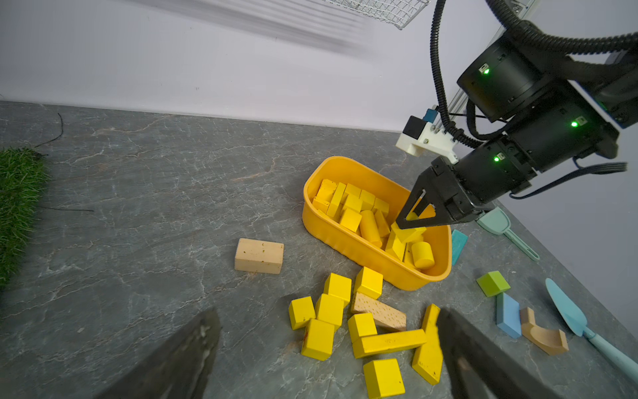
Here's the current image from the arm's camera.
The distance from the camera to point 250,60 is 486 mm.
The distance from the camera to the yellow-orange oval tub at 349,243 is 329 mm.
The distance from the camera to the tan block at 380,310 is 307 mm.
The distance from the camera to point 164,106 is 479 mm.
